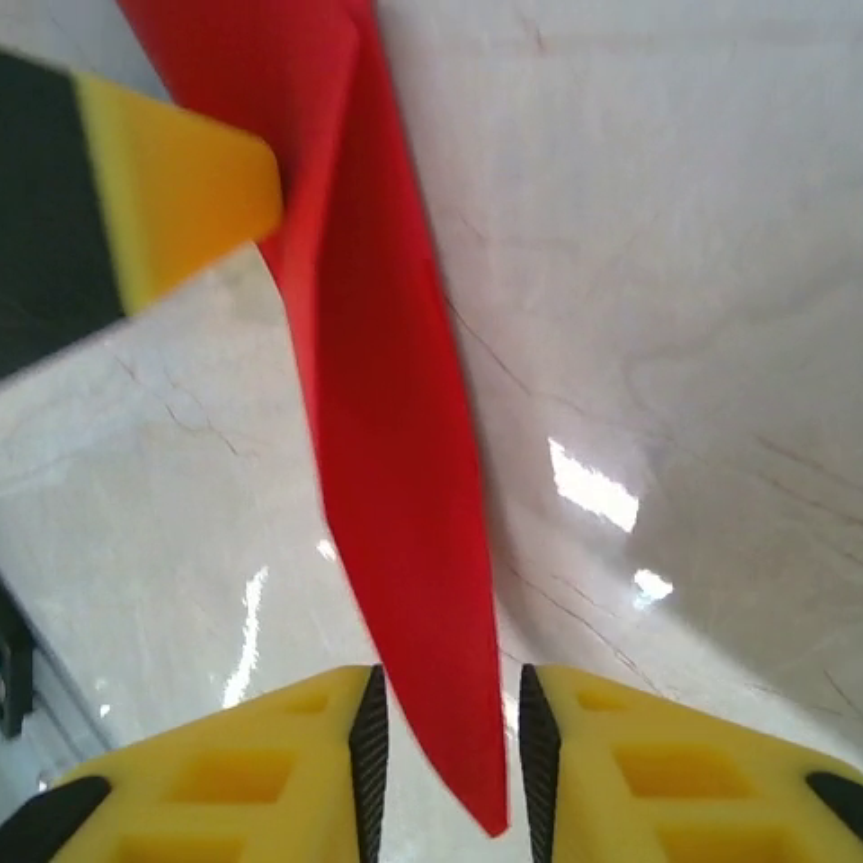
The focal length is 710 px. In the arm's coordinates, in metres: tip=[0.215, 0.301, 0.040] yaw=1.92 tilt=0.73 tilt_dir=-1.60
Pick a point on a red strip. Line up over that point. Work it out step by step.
Red strip: pixel (292, 71)
Going straight down, the gripper lands at: (576, 614)
Offset right in the picture ~ -0.058 m
Offset up in the picture ~ 0.093 m
Picture right, in the arm's axes = (cos(yaw), sin(yaw)) = (cos(1.92), sin(1.92)) = (-0.342, 0.940)
Picture up, in the arm's axes = (-sin(yaw), cos(yaw)) = (-0.940, -0.342)
Move = offset right * picture right + offset up * picture up = -0.058 * (-0.342, 0.940) + 0.093 * (-0.940, -0.342) = (-0.068, -0.086) m
Target = tip + move = (0.215, 0.301) + (-0.068, -0.086) = (0.147, 0.215) m
Length of the move = sqrt((-0.068)**2 + (-0.086)**2) = 0.110 m
Lined up before the move (within 0.02 m)? 0.110 >= 0.02, so no
